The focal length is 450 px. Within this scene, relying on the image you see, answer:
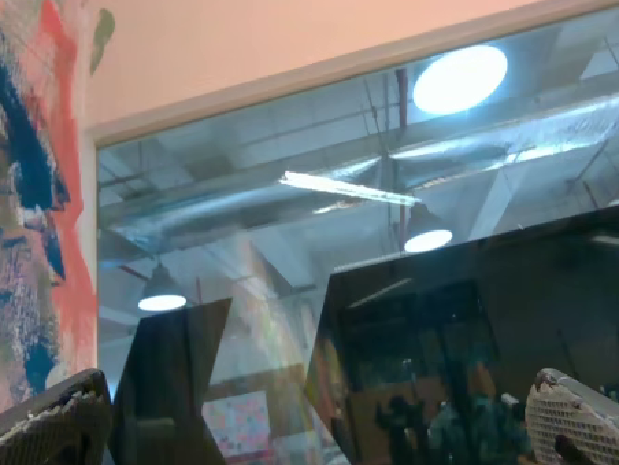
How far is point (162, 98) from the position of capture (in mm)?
1123

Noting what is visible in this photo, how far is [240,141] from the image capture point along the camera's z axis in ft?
3.59

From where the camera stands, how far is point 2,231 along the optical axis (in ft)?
2.56

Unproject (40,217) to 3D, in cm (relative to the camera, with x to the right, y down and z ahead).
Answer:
(-52.9, -3.0, 87.7)

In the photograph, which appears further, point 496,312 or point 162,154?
point 162,154

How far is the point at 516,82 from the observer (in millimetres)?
1028

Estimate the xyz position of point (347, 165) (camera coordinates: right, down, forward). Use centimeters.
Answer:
(8.8, -15.6, 104.0)

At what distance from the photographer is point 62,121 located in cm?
102.8

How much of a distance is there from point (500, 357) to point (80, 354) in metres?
0.81

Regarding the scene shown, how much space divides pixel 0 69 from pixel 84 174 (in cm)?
26.9

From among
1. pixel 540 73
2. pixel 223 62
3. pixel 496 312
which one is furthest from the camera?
pixel 223 62

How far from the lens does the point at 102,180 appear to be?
1.11 metres

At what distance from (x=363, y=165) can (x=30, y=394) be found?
785 mm

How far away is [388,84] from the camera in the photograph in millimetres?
1099

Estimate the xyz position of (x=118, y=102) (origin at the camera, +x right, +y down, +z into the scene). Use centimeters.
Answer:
(-48.8, -33.2, 114.0)

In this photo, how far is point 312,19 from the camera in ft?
3.67

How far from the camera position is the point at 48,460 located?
0.08m

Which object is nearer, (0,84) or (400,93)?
(0,84)

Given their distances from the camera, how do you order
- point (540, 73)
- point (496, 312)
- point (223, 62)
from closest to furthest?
point (496, 312), point (540, 73), point (223, 62)

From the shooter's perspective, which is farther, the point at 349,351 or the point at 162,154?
the point at 162,154

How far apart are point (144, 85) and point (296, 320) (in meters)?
0.73

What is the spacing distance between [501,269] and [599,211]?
0.23 metres

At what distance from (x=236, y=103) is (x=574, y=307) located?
882 millimetres
